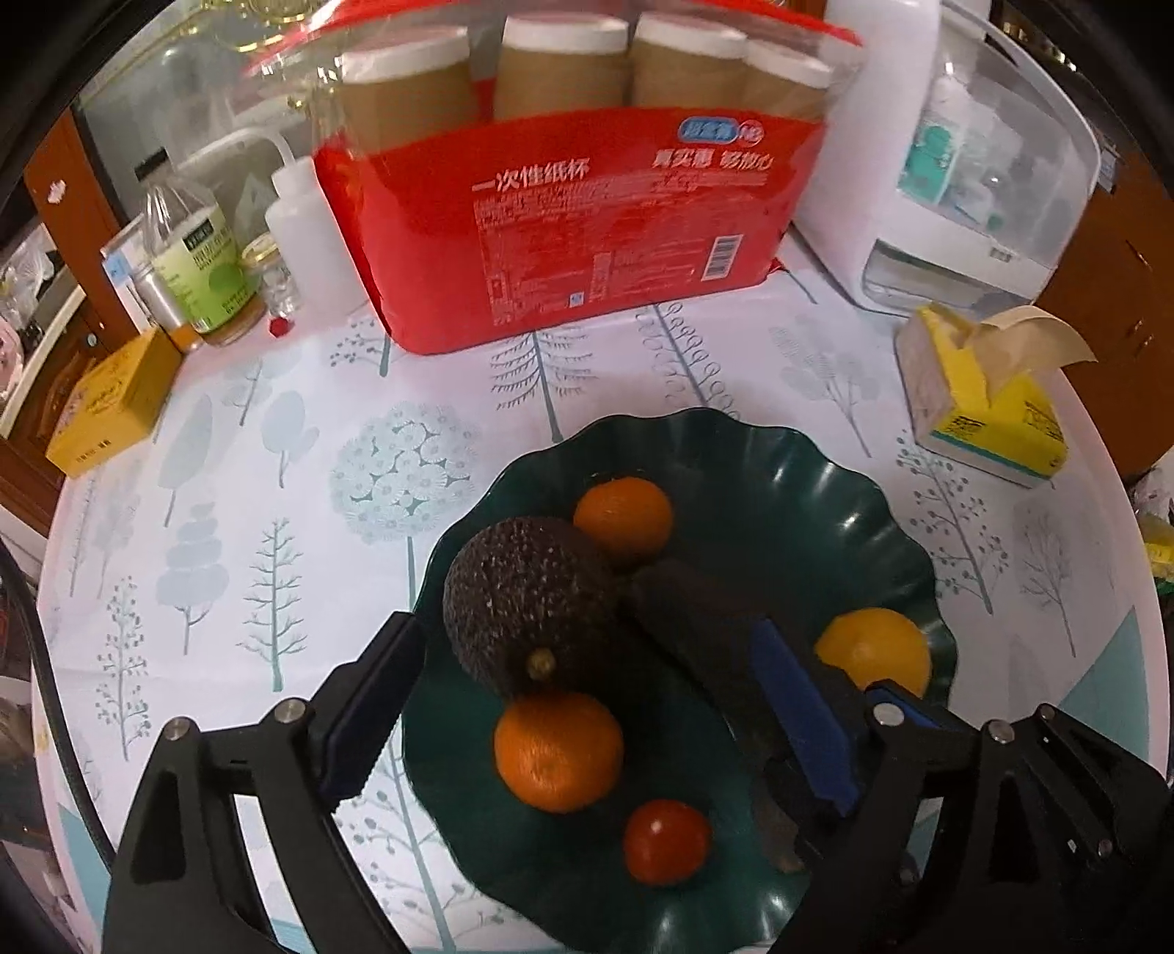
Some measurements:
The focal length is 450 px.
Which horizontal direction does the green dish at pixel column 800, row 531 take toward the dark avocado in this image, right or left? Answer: left
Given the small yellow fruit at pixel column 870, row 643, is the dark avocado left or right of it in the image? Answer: left
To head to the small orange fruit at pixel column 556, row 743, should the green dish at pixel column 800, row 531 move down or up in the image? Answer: down
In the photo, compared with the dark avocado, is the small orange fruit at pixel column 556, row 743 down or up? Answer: down
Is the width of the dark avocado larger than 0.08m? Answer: no
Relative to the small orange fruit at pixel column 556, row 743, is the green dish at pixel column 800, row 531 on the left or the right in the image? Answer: right
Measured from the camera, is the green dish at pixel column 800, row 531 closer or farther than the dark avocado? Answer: farther
